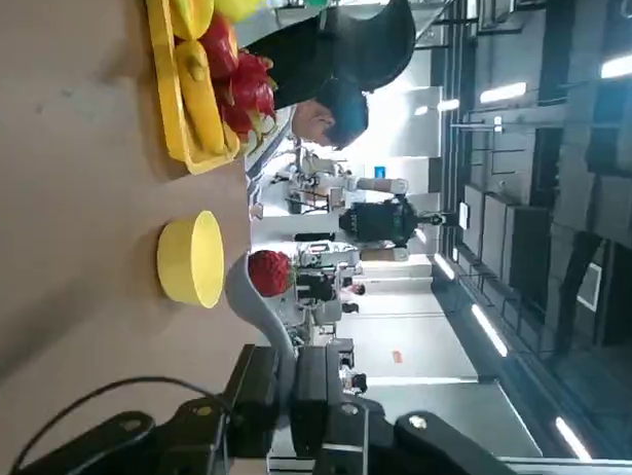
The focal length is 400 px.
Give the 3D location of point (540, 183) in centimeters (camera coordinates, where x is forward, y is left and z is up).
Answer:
(546.4, -309.6, 74.7)

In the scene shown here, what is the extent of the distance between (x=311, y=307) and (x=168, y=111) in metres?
5.675

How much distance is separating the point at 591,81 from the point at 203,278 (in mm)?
4465

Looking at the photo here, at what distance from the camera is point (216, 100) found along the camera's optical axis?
1.894 feet

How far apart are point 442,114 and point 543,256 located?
2.962m

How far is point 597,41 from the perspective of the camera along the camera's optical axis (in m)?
3.624

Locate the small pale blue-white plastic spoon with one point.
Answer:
(253, 295)

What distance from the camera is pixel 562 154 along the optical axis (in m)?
4.192

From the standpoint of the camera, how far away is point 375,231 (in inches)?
94.77

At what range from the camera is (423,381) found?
263.36 inches

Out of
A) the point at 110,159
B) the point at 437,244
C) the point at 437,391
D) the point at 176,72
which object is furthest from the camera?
the point at 437,244

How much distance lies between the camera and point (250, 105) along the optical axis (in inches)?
22.62

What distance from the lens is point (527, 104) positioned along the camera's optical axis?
5712 mm

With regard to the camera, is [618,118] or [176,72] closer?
[176,72]

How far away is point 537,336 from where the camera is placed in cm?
495.9

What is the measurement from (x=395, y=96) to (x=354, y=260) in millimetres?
5187

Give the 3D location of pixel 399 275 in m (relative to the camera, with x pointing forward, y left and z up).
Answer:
(7.545, -1.577, -0.712)

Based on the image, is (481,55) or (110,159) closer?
(110,159)
